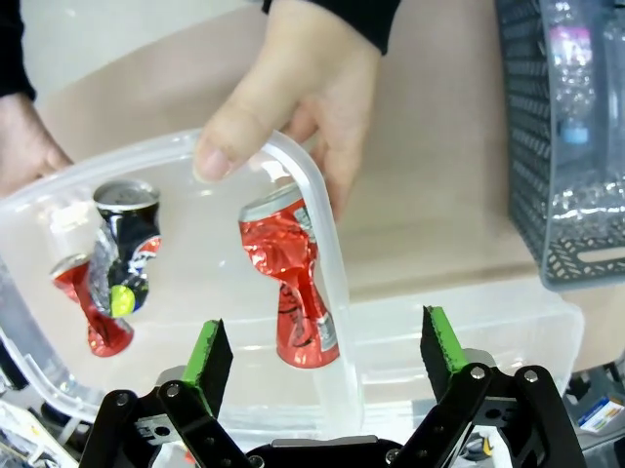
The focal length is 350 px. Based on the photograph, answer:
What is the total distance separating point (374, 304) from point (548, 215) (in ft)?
0.841

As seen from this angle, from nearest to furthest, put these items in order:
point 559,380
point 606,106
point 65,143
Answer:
point 606,106, point 559,380, point 65,143

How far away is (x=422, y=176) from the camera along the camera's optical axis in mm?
374

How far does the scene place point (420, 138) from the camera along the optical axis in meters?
0.356

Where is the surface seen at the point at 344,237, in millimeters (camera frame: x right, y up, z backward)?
(37, 4, -420)

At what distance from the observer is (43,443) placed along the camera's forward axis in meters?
1.208

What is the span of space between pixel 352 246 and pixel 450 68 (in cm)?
23.2

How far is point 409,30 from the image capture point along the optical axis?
30.5cm

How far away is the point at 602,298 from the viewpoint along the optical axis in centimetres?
40.4

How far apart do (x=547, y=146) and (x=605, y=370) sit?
1.679 meters

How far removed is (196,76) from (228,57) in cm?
4.3

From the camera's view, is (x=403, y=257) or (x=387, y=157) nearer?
(x=387, y=157)

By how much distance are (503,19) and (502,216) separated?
0.735ft

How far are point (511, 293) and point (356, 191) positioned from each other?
0.240 metres

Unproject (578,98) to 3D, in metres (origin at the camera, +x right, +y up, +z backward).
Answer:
(0.268, 0.144, -0.266)

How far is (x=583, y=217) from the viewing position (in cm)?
31.4

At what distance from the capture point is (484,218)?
0.384m

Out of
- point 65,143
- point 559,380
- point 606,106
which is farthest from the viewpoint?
point 65,143

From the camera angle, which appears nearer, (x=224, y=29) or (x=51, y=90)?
(x=224, y=29)

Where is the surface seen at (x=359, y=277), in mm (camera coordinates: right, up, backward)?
(59, -45, -442)

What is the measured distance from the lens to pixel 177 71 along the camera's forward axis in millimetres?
355

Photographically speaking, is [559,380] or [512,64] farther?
[559,380]

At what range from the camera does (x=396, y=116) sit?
13.74 inches
